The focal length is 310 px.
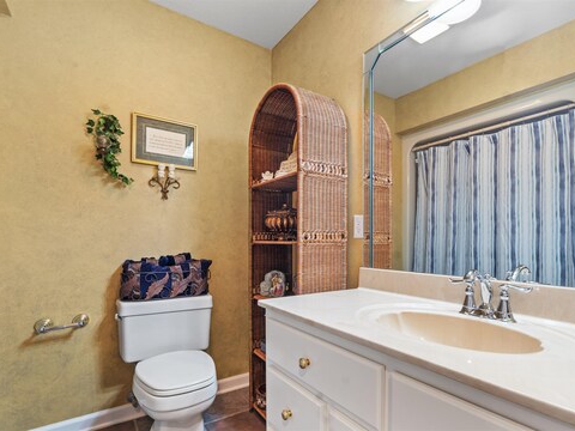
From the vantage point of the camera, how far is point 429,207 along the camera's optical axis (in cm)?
128

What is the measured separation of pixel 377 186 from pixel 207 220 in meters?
1.15

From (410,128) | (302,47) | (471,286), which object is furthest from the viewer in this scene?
(302,47)

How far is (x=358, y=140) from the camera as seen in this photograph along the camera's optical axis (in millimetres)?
1664

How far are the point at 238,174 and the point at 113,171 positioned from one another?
78 centimetres

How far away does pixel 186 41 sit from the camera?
2.07 m

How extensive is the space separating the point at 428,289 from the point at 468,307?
0.22 metres

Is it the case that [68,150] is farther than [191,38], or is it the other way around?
[191,38]

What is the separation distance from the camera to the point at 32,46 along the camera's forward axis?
65.0 inches

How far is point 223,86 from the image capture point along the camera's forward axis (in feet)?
7.25

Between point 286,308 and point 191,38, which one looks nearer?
point 286,308

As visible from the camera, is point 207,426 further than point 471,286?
Yes

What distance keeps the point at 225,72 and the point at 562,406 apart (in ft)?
7.69

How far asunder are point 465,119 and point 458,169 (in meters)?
0.19

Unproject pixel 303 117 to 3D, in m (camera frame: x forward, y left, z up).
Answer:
(1.56, -0.08, 0.48)

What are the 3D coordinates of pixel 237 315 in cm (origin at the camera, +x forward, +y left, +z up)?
(220, 34, -69)

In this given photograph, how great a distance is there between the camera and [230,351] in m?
2.17

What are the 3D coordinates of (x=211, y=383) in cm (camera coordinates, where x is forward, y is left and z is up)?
(146, 35, -77)

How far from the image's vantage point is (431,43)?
1.28 meters

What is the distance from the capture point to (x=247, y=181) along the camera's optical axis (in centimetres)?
228

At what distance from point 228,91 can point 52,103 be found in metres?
1.01

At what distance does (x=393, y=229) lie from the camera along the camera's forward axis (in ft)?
4.76

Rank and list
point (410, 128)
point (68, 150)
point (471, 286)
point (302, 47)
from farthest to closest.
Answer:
point (302, 47) → point (68, 150) → point (410, 128) → point (471, 286)
